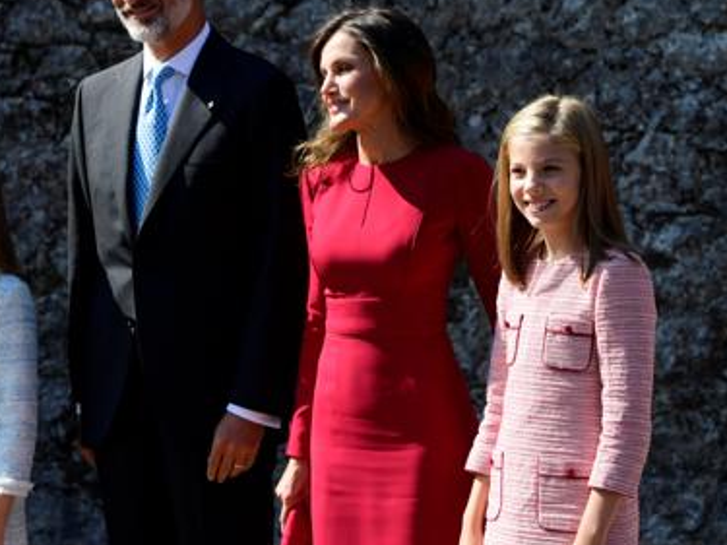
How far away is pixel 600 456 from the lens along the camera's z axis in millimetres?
6354

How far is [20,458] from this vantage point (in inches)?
309

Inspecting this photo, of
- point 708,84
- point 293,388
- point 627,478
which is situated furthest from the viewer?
point 708,84

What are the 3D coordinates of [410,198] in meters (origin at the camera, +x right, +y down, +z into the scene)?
(0.09, -0.14, 7.12)

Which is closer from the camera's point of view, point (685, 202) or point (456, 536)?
point (456, 536)

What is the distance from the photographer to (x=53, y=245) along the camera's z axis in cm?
1207

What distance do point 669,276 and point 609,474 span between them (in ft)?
16.3

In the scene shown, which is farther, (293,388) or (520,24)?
(520,24)

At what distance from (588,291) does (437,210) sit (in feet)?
2.25

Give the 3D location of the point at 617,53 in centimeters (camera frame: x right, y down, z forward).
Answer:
(74, -64, 1131)

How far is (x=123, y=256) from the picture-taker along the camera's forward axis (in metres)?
7.54

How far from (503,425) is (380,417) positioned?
41cm

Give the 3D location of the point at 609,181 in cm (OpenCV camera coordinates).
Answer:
(43, -16, 669)

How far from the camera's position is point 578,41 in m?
11.4

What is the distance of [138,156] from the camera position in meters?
7.64

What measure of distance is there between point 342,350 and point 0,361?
993 mm

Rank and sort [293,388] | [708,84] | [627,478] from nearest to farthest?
[627,478] → [293,388] → [708,84]

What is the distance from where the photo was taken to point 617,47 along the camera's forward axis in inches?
446

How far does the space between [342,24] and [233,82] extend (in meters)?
0.39

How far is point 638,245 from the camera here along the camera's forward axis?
11.2 m

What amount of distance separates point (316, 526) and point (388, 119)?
778mm

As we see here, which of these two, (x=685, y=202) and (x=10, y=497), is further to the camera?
(x=685, y=202)

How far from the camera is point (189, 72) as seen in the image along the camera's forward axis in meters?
7.65
